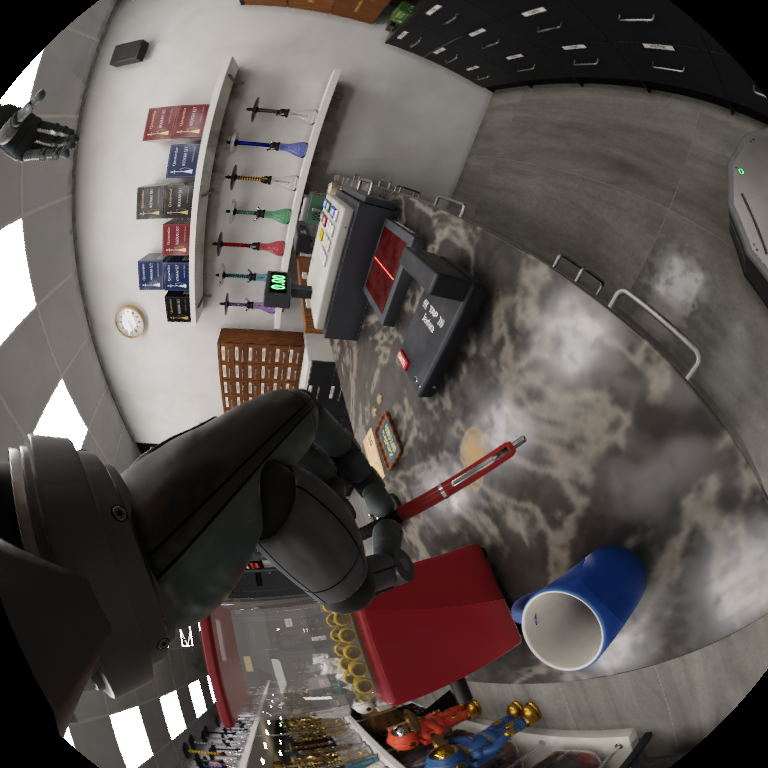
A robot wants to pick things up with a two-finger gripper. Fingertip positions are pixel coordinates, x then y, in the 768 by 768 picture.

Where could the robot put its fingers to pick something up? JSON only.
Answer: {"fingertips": [[546, 579], [615, 646]]}

